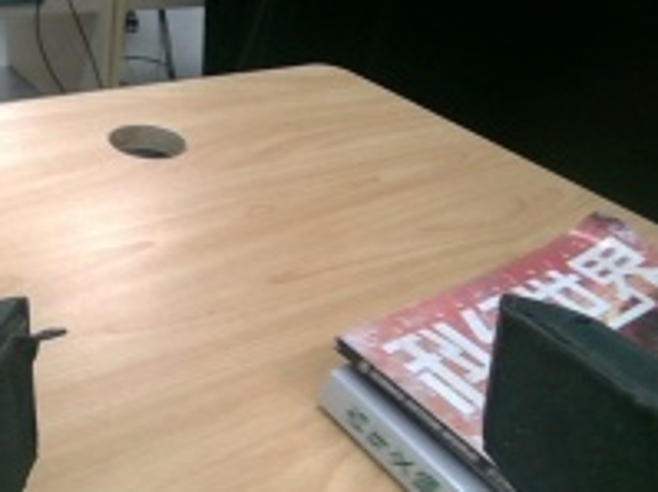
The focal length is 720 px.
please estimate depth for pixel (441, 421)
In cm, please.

24.6 cm from the camera.

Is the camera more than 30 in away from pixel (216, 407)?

no

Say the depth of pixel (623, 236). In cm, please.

38.6 cm from the camera.

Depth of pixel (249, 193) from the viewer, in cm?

Roughly 42.3 cm from the viewpoint.

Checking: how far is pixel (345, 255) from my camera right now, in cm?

About 38.7 cm from the camera.

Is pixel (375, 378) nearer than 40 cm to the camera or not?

yes

